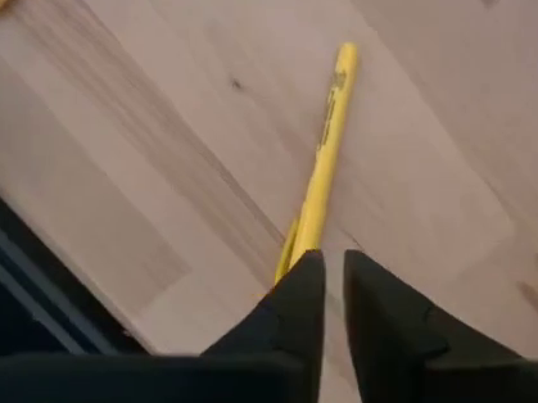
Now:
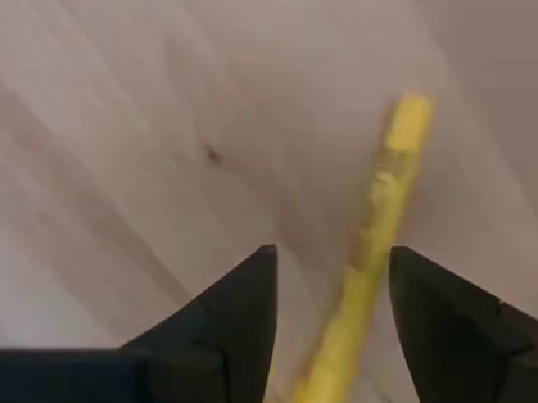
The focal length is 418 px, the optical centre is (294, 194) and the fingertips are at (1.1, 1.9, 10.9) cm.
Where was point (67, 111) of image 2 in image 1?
[157, 64]
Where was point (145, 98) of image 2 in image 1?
[199, 55]
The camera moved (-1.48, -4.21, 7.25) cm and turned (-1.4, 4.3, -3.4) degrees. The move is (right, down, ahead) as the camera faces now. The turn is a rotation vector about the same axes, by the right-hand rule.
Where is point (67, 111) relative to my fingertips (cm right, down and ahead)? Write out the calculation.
Same point in image 1: (157, 64)
Lens distortion: small
Corrected for the turn = (157, 64) rotated by (1.4, -4.3, 3.4) degrees = (129, 40)
Disparity in y = 40 − 111 = -71 px
Pixels from centre = 40 − 194 = -154 px
Depth = (focal length × move down − pixels from centre × move ahead) / disparity = (418 × (-4.21) − (-154) × 7.25) / (-71) = (-1759.78 − (-1116.5)) / (-71) = -643.28 / (-71) = 9.1 cm
Right of the camera = (x − centre x) × depth / focal length = (67 − 294) × 9.1 / 418 = -4.9 cm
Down from the camera = (y − centre y) × depth / focal length = (111 − 194) × 9.1 / 418 = -1.8 cm
From the fingertips = (right, down, depth) − fingertips = (-4.9, -1.8, 9.1) − (1.1, 1.9, 10.9) = (-6.0, -3.7, -1.8) cm
Would the fingertips close on that exact spot? no
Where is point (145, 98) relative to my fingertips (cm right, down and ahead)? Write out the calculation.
Same point in image 1: (199, 55)
Lens distortion: small
Corrected for the turn = (199, 55) rotated by (1.4, -4.3, 3.4) degrees = (173, 34)
Disparity in y = 34 − 98 = -64 px
Pixels from centre = 34 − 194 = -160 px
Depth = (focal length × move down − pixels from centre × move ahead) / disparity = (418 × (-4.21) − (-160) × 7.25) / (-64) = (-1759.78 − (-1160)) / (-64) = -599.78 / (-64) = 9.4 cm
Right of the camera = (x − centre x) × depth / focal length = (145 − 294) × 9.4 / 418 = -3.4 cm
Down from the camera = (y − centre y) × depth / focal length = (98 − 194) × 9.4 / 418 = -2.2 cm
From the fingertips = (right, down, depth) − fingertips = (-3.4, -2.2, 9.4) − (1.1, 1.9, 10.9) = (-4.5, -4.1, -1.5) cm
Would the fingertips close on that exact spot? no
